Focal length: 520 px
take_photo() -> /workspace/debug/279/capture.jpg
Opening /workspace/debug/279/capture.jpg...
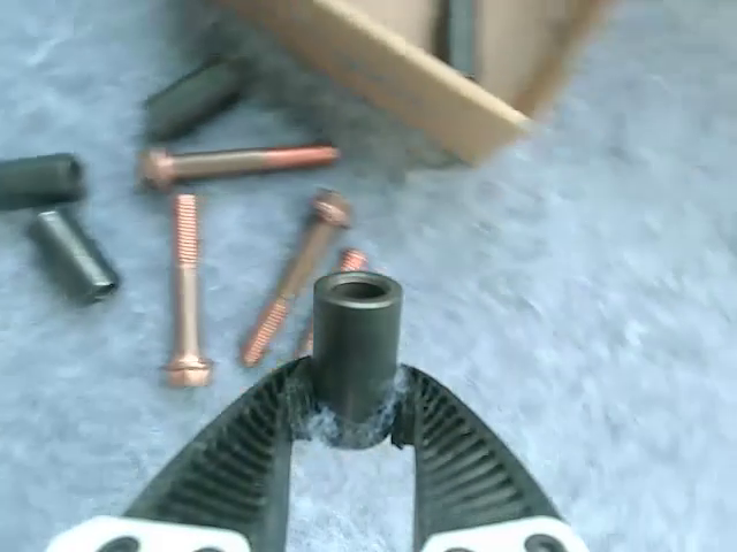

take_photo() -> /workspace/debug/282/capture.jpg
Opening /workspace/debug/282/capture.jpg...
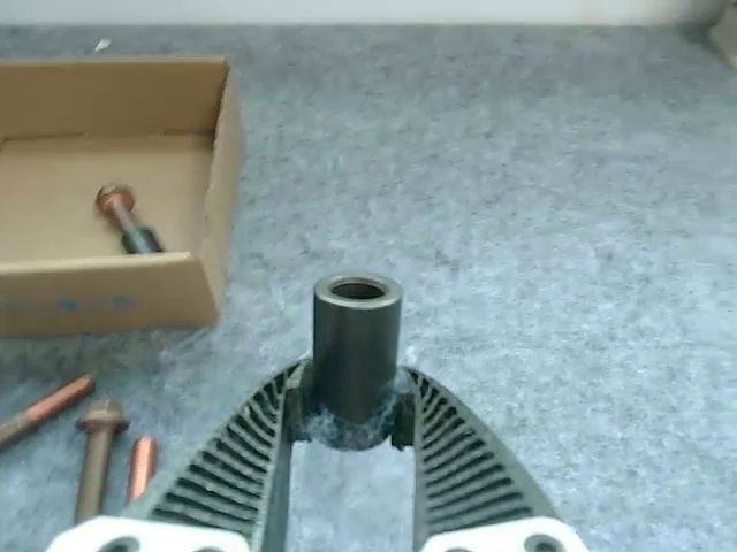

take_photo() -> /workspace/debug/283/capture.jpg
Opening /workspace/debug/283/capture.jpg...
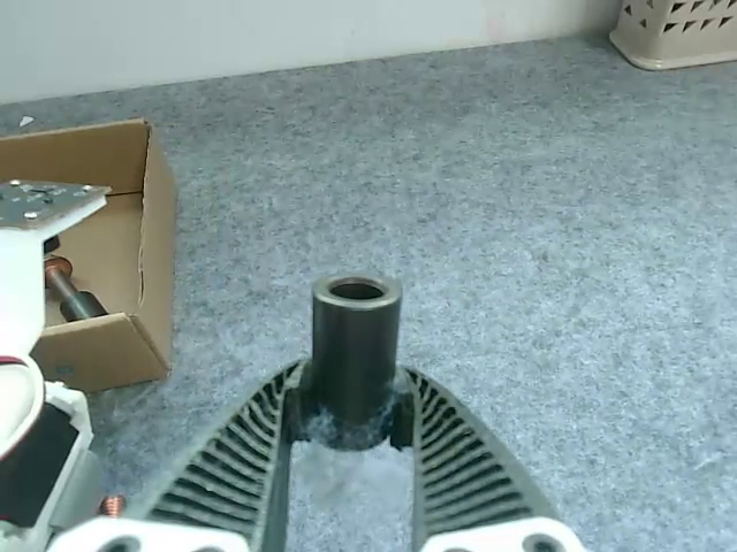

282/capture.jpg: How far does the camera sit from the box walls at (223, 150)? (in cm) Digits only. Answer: 27.9
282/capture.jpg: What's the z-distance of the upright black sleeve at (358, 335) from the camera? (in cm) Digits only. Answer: 10.1
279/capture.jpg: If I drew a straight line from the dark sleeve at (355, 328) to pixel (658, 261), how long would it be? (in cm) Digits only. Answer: 17.9
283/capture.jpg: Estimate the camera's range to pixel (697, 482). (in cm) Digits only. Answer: 22.1
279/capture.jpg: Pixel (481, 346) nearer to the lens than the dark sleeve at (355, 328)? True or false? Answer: false
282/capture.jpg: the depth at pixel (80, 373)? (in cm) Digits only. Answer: 24.3
